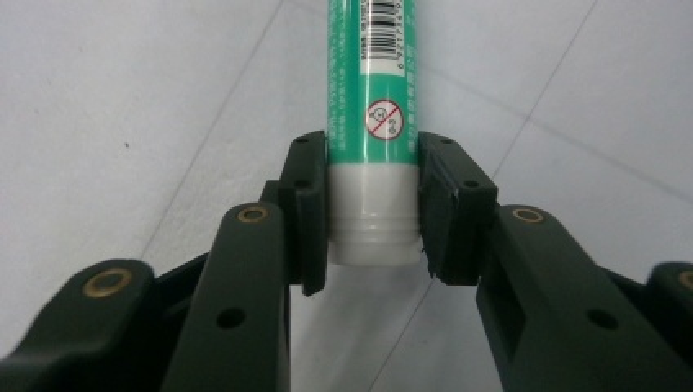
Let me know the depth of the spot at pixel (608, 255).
10.8cm
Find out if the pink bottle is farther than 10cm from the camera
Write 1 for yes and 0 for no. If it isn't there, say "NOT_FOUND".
NOT_FOUND
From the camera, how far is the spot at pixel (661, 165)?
10.5cm
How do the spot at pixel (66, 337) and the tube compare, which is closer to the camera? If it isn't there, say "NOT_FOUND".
the spot at pixel (66, 337)
